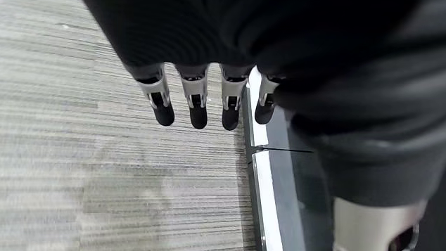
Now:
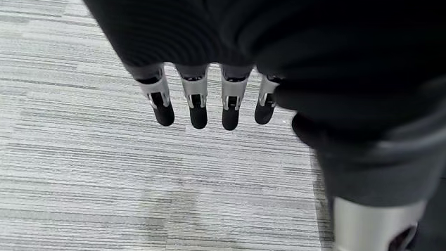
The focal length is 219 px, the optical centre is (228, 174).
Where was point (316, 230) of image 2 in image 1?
[237, 206]
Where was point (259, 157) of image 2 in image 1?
[182, 137]
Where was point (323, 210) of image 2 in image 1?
[244, 187]
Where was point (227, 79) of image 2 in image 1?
on the gripper
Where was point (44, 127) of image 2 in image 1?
out of view
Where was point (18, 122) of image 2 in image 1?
out of view
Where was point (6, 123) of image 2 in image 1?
out of view
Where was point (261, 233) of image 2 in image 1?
[185, 214]
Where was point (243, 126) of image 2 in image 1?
hidden
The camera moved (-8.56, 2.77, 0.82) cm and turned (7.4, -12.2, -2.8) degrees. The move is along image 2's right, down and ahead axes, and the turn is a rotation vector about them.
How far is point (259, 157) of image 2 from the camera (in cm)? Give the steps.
Same point in image 1: (182, 137)
Lens distortion: small
Without the rotation = (182, 137) rotated by (-7.4, 12.2, 2.8) degrees = (231, 165)
Shift in x = 231 - 259 = -28 px
Pixels from centre = 231 - 228 = 3 px
Depth = (focal length * move right - pixels from centre * move ahead) / shift = (219 * (-8.56) - 3 * 0.82) / (-28) = (-1874.64 - 2.46) / (-28) = -1877.1 / (-28) = 67.0 cm
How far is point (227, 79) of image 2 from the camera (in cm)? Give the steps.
Same point in image 1: it moves with the camera, so can't triangulate
Estimated depth ~ 10.7 cm
